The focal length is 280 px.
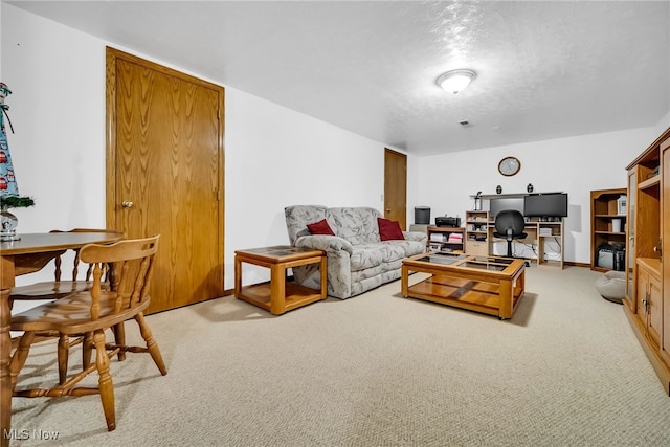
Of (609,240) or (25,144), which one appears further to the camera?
(609,240)

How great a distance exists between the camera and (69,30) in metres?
2.09

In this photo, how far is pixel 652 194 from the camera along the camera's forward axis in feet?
6.77

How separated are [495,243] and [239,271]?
190 inches

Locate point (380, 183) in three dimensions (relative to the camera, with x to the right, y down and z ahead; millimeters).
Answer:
(854, -746, 5309)

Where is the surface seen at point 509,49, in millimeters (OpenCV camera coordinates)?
(1406, -1402, 2283)

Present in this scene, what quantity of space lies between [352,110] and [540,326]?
3.07 metres

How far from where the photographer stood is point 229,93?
3051mm

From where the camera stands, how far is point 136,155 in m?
2.39

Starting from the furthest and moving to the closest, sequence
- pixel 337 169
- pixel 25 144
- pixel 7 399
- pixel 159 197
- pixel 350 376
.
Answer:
1. pixel 337 169
2. pixel 159 197
3. pixel 25 144
4. pixel 350 376
5. pixel 7 399

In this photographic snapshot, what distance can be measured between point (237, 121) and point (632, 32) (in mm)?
3423

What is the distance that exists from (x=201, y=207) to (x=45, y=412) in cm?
187

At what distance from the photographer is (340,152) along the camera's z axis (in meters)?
4.52

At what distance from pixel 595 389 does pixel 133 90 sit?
3.67 m

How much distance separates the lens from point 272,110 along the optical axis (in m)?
3.47

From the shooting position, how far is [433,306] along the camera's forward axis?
267 centimetres

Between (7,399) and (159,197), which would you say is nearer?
(7,399)

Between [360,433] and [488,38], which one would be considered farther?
[488,38]

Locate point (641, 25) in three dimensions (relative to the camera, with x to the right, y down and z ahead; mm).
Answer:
(2143, -1385, 1980)

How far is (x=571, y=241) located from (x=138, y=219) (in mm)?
6242

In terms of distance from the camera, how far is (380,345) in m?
1.88

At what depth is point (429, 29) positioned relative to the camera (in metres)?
2.06

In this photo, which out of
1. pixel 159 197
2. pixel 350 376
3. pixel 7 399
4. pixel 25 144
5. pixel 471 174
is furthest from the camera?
pixel 471 174
